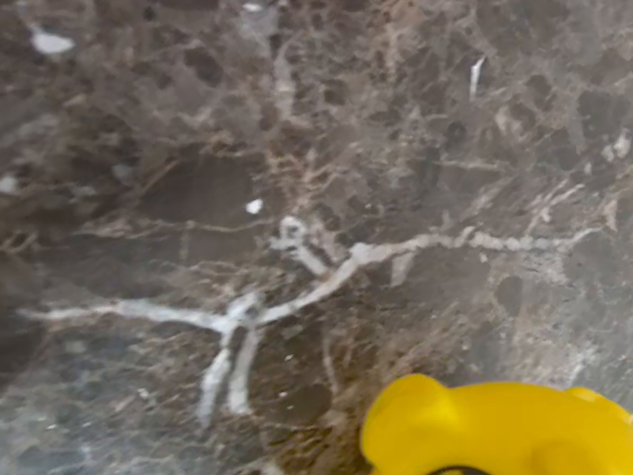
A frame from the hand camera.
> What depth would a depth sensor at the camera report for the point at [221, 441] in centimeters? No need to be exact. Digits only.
16
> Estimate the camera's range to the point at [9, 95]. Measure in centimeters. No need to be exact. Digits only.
13
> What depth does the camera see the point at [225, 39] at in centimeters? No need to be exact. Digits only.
16
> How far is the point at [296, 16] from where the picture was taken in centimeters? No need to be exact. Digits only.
17
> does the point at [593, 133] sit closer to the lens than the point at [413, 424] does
no
